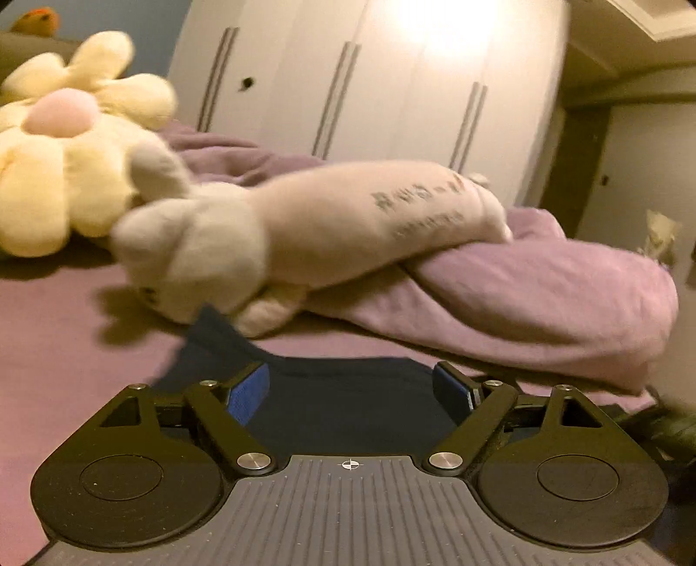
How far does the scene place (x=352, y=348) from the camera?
0.402 metres

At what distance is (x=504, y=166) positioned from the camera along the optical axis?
1745 mm

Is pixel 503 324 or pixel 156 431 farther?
pixel 503 324

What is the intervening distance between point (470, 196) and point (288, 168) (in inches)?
11.93

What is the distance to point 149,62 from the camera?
140.2cm

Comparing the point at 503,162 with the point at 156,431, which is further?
the point at 503,162

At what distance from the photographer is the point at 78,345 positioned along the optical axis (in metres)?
0.253

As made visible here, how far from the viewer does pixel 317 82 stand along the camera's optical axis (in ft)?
5.386

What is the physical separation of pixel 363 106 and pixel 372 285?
1.640 m

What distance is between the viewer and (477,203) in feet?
1.596

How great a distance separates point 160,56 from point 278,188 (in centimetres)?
212.1

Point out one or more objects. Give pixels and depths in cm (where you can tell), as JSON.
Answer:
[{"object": "yellow flower cushion", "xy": [65, 164]}, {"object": "rabbit plush", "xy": [242, 248], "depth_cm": 33.2}, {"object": "lilac duvet", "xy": [543, 295], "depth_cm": 41.7}, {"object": "bed", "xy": [65, 331]}]

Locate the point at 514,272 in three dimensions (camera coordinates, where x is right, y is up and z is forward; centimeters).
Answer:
(25.0, 2.6, 44.1)

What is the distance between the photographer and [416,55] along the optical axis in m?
1.525

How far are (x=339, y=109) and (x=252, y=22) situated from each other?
0.868 m

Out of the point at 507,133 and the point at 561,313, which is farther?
the point at 507,133

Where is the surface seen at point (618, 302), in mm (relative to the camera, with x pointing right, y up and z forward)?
(445, -20, 395)

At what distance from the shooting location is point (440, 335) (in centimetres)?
42.0
